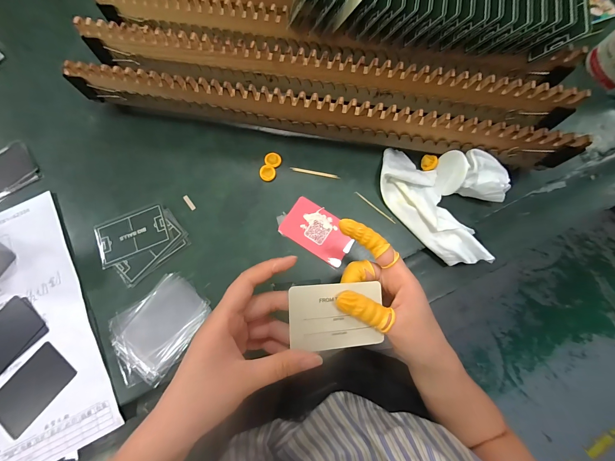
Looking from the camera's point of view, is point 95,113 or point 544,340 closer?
point 95,113

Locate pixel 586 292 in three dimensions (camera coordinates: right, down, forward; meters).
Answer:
(1.043, 0.233, 1.045)

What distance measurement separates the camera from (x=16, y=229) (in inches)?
13.76

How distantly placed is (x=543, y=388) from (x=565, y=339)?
194mm

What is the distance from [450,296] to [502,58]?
0.906 m

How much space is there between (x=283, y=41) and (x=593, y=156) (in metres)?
0.424

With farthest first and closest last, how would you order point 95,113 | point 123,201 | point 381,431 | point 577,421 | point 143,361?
point 577,421
point 95,113
point 123,201
point 143,361
point 381,431

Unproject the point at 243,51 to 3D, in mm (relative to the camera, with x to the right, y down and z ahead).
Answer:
(-74, -207, 323)

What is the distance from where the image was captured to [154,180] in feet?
1.184

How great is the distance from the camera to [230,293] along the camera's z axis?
0.218 metres

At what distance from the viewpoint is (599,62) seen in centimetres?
39.4

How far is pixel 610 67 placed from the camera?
38.3 cm

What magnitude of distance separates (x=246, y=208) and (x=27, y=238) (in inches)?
10.73

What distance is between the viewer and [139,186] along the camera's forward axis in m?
0.358

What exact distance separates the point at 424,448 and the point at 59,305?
41.3 centimetres

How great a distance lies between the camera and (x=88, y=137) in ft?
1.245

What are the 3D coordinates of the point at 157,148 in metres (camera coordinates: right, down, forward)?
(-0.199, -0.108, 0.370)

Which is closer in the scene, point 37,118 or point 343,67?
point 343,67

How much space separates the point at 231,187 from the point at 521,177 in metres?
0.369

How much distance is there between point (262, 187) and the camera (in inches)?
14.09

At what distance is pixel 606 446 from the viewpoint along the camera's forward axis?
0.942 metres

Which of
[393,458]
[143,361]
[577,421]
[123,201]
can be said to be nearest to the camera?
[393,458]

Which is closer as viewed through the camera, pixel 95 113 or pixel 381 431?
pixel 381 431
